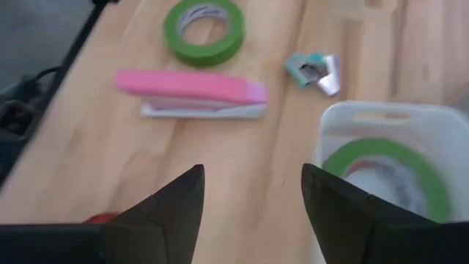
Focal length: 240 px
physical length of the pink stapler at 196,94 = 0.161 meters
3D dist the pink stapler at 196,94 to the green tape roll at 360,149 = 0.186 meters
